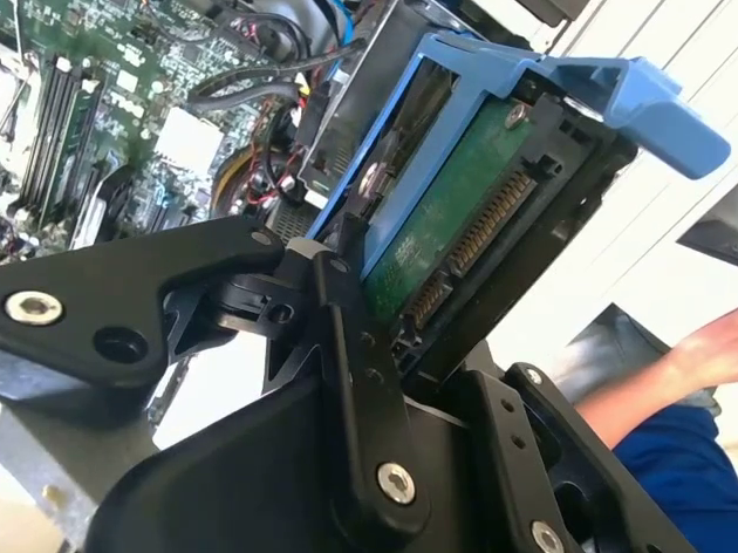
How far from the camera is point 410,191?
0.13 m

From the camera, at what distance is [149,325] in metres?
0.07

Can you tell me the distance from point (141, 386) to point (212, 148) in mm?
357

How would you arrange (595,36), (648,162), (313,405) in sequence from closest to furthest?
(313,405) < (595,36) < (648,162)

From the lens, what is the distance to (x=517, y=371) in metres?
0.12

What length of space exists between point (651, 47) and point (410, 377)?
403 millimetres

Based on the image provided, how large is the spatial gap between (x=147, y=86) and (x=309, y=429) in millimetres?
376

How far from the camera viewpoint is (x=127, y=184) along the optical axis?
38.1 cm

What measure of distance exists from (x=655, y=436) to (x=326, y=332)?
2.813 feet

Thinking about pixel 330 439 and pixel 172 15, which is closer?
pixel 330 439

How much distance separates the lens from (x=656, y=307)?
0.61m

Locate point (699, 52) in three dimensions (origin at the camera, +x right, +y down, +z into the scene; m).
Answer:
(0.271, -0.183, 0.377)

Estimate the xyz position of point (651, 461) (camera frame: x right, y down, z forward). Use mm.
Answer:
(453, 296, 741)

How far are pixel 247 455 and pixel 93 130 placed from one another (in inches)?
15.97

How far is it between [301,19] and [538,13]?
0.668 ft

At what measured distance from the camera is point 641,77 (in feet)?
0.24

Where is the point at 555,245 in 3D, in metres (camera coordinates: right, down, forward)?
(0.038, -0.006, 0.094)

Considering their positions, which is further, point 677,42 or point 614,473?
point 677,42

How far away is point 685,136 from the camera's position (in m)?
0.08

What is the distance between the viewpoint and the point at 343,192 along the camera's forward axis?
189mm

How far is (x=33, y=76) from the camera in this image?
1.166 feet

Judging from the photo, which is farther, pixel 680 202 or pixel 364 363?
pixel 680 202

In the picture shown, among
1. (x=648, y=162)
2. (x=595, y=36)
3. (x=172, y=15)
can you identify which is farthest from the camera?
(x=648, y=162)
